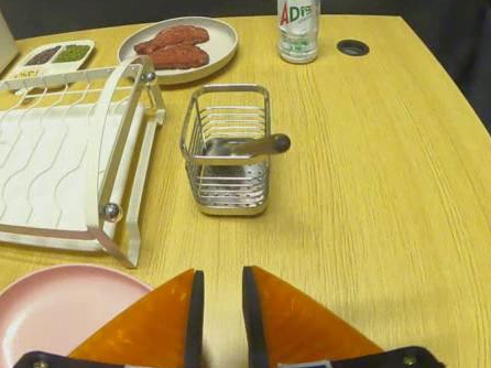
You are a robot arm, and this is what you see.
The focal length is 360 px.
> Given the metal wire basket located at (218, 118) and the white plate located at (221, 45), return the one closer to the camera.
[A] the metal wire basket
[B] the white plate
A
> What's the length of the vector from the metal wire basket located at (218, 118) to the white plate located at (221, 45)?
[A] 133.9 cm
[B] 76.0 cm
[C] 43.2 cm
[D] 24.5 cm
D
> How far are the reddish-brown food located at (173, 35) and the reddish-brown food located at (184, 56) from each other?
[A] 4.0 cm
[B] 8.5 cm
B
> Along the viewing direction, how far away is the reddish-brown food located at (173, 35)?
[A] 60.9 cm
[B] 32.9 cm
A
